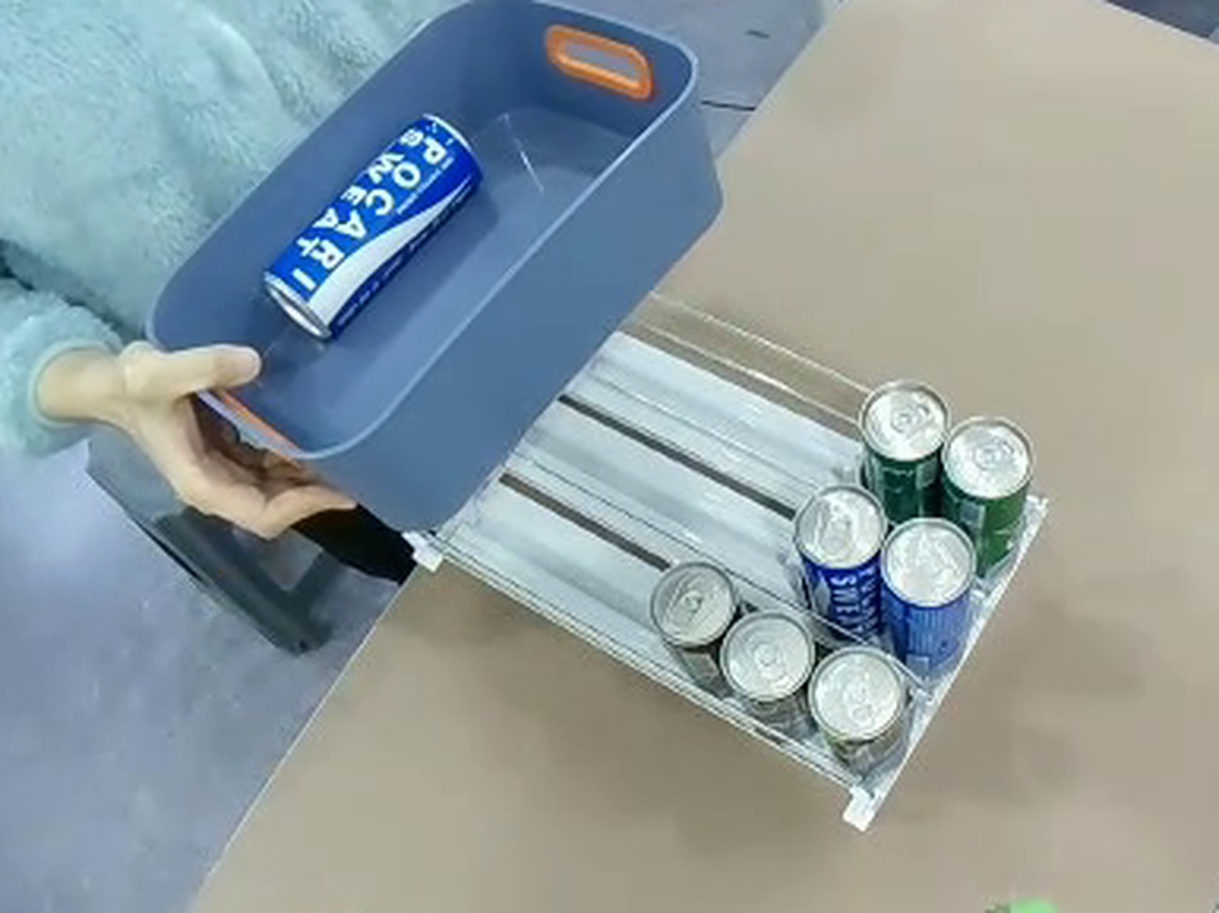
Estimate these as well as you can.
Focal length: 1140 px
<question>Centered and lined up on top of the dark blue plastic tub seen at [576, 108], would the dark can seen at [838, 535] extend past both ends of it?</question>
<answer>No</answer>
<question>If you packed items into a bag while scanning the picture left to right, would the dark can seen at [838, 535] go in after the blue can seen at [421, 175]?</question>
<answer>Yes</answer>
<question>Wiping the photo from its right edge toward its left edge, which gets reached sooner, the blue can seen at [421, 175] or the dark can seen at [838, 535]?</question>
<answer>The dark can</answer>
